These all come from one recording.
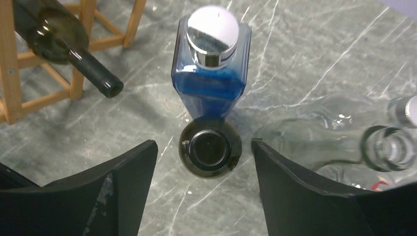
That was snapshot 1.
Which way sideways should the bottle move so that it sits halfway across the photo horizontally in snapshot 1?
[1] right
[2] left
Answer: 1
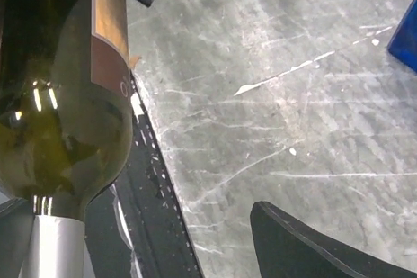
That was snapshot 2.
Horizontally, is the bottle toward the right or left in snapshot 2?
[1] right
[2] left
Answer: 2
